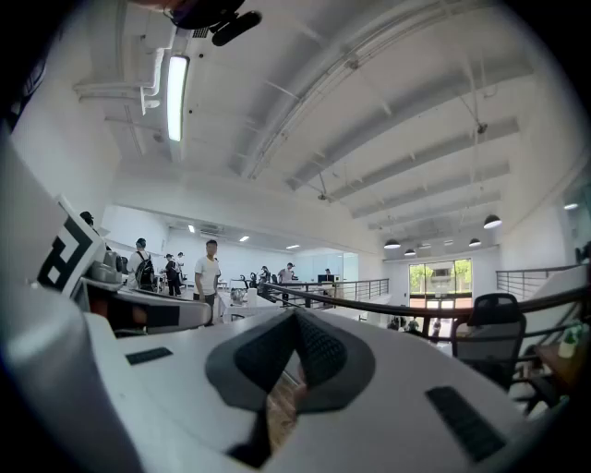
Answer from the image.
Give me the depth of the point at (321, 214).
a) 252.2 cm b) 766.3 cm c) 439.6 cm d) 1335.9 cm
c
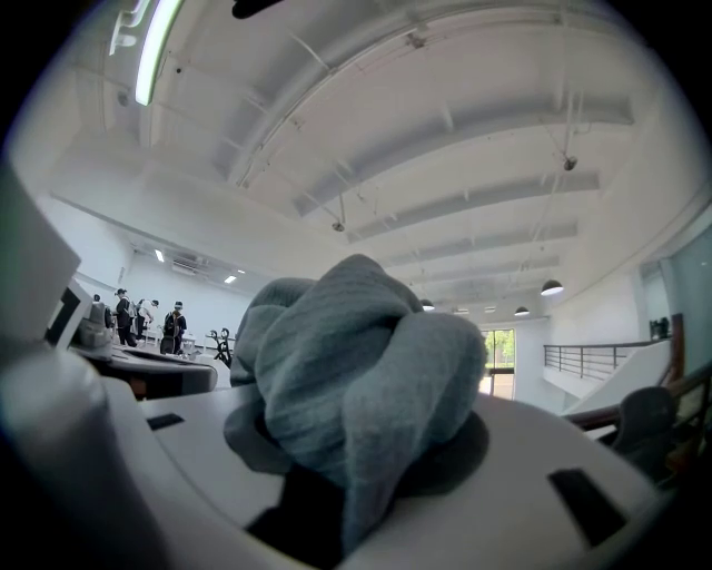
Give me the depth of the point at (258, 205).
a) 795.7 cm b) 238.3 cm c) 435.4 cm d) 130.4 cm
b
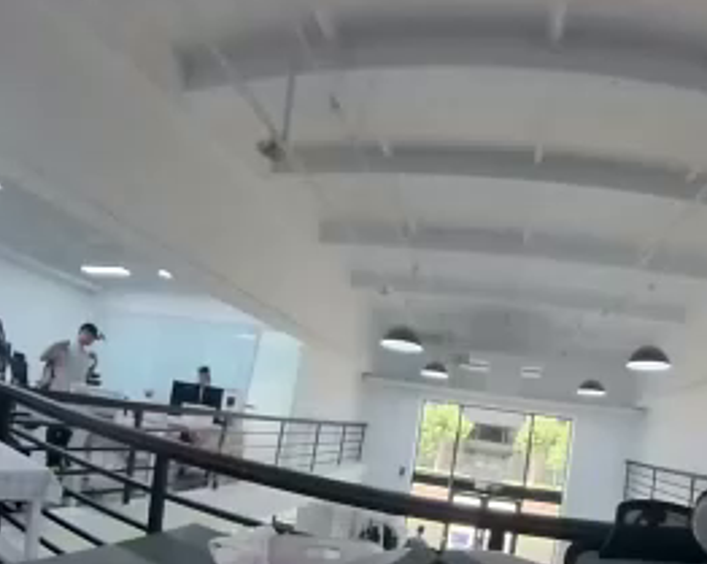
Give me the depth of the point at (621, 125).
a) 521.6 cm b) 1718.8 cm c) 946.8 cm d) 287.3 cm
d
